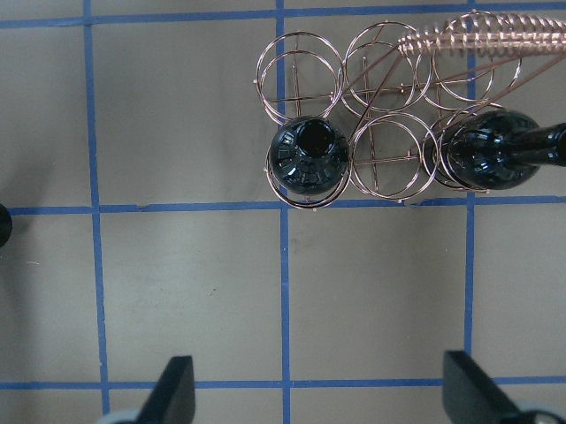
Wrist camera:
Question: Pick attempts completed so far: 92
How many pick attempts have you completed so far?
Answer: You have completed 92 pick attempts so far.

Question: Is it the spot at (366, 329) or the spot at (477, 120) that's closer to the camera?
Answer: The spot at (477, 120)

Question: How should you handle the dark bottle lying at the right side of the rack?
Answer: Grip it gently but firmly and draw it out slowly so it doesn't knock against the wire.

Question: Tell me if the spot at (245, 66) is nearer to the camera than 74 cm. Reply YES or NO.
Answer: YES

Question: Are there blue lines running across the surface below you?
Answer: Yes, there are.

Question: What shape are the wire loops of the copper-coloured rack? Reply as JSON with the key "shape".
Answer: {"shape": "round"}

Question: What is the depth value of the basket at (388, 87)?
Answer: 51.1 cm

